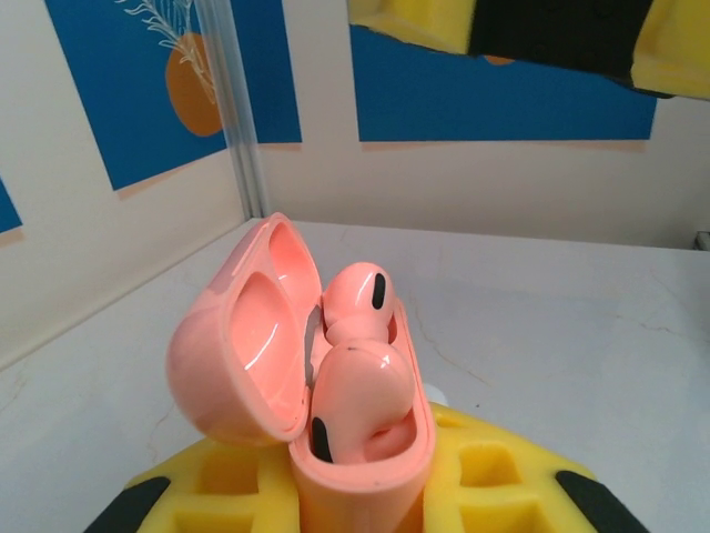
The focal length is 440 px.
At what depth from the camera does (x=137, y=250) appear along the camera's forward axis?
64.5cm

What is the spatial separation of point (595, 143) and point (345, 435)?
656mm

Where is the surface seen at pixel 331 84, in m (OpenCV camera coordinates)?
(-0.040, -0.295, 0.711)

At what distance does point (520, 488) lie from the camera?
0.191 ft

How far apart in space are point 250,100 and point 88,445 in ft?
2.02

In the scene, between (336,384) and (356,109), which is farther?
(356,109)

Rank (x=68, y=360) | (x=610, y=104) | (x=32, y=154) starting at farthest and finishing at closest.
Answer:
(x=610, y=104) > (x=32, y=154) > (x=68, y=360)

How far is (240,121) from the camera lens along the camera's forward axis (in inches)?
31.10

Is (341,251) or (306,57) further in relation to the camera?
(306,57)

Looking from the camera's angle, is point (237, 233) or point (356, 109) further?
point (237, 233)

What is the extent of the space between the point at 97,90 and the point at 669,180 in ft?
2.52

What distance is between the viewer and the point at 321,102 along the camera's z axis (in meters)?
0.73

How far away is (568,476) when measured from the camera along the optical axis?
60 millimetres

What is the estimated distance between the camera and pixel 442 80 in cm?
63.9

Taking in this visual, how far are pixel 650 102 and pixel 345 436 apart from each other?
2.161ft

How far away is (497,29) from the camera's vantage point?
0.15 meters

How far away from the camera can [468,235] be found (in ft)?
2.15

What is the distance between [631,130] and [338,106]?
42.9cm

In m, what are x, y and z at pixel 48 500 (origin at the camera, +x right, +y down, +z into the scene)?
(-0.224, 0.171, 0.316)

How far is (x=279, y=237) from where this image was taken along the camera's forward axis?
0.09 meters

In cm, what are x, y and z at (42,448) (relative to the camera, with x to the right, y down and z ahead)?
(-26.2, 15.2, 36.1)

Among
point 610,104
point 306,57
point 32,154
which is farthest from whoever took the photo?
point 306,57

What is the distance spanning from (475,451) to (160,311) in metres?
0.55
